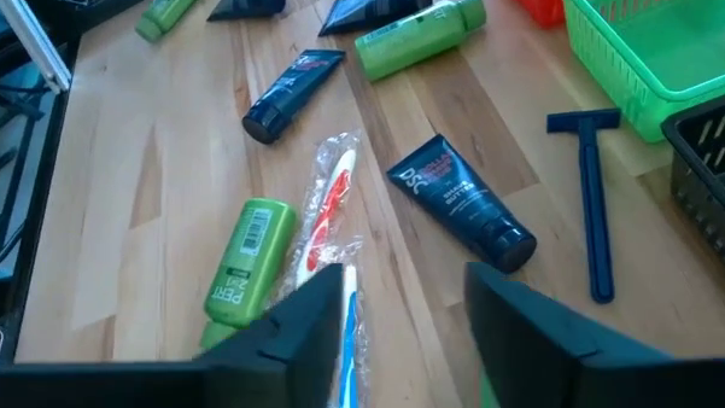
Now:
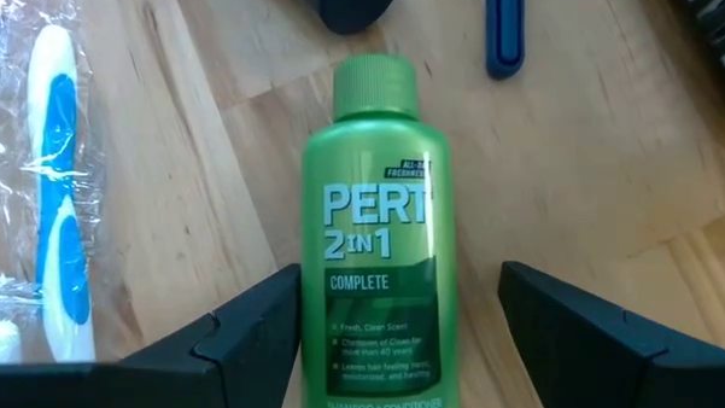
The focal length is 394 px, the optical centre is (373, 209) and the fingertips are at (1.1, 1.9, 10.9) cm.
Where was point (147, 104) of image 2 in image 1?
[390, 305]
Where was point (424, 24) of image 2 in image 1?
[550, 268]
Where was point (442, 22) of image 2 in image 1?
[561, 267]
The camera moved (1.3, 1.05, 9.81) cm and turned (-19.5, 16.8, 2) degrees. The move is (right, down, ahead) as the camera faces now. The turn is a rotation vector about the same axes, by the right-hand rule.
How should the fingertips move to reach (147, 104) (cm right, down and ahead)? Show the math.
Same point in image 1: (390, 305)
Lens distortion: small
Without the rotation = (390, 305) rotated by (19.5, -16.8, -2) degrees = (273, 170)
Parallax in x = 273 - 147 = 126 px
Pixels from centre = 273 - 373 = -100 px
Depth = (focal length * move right - pixels from centre * move ahead) / parallax = (394 * 1.3 - (-100) * 9.81) / 126 = (512.2 - (-981)) / 126 = 1493.2 / 126 = 11.9 cm
Right of the camera = (x - centre x) * depth / focal length = (147 - 373) * 11.9 / 394 = -6.8 cm
Down from the camera = (y - centre y) * depth / focal length = (104 - 209) * 11.9 / 394 = -3.2 cm
Offset = (right, down, depth) - fingertips = (-6.8, -3.2, 11.9) - (1.1, 1.9, 10.9) = (-7.9, -5.1, 1.0) cm
If I closed now, would that point be between the fingertips? no
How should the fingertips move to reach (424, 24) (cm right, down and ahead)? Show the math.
Same point in image 1: (550, 268)
Lens distortion: small
Without the rotation = (550, 268) rotated by (19.5, -16.8, -2) degrees = (424, 128)
Parallax in y = 128 - 24 = 104 px
Pixels from centre = 128 - 209 = -81 px
Depth = (focal length * move down - pixels from centre * move ahead) / parallax = (394 * 1.05 - (-81) * 9.81) / 104 = (413.7 - (-794.61)) / 104 = 1208.31 / 104 = 11.6 cm
Right of the camera = (x - centre x) * depth / focal length = (424 - 373) * 11.6 / 394 = 1.5 cm
Down from the camera = (y - centre y) * depth / focal length = (24 - 209) * 11.6 / 394 = -5.4 cm
Offset = (right, down, depth) - fingertips = (1.5, -5.4, 11.6) - (1.1, 1.9, 10.9) = (0.4, -7.3, 0.7) cm
If I closed now, would that point be between the fingertips? no
